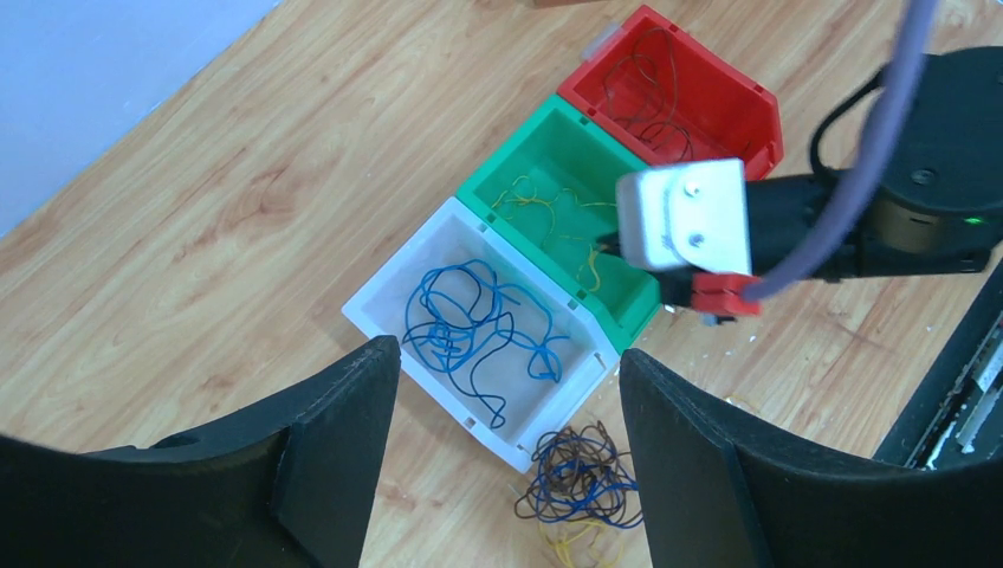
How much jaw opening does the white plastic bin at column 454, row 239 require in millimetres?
roughly 119 millimeters
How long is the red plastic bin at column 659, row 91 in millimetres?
roughly 187 millimeters
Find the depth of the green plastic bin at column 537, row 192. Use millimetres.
roughly 475 millimeters
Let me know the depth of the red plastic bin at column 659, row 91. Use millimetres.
roughly 484 millimeters
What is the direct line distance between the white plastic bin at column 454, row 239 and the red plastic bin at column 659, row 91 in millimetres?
roughly 245 millimeters
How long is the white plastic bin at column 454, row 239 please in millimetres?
roughly 184 millimeters
